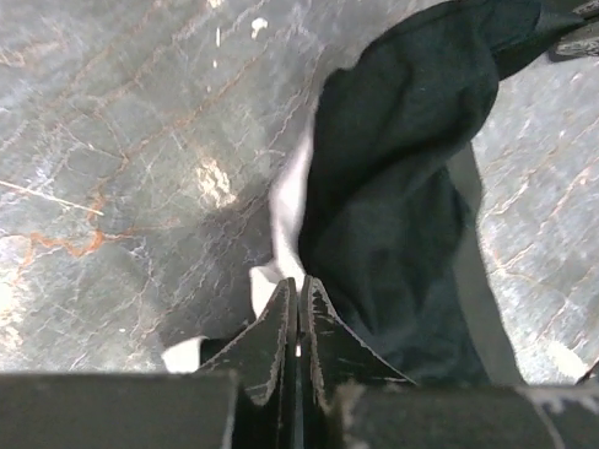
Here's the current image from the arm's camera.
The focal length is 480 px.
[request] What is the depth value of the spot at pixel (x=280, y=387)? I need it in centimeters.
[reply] 7 cm
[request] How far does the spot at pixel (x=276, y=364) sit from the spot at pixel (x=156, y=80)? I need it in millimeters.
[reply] 184 mm
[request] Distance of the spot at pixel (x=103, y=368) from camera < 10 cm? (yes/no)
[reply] No
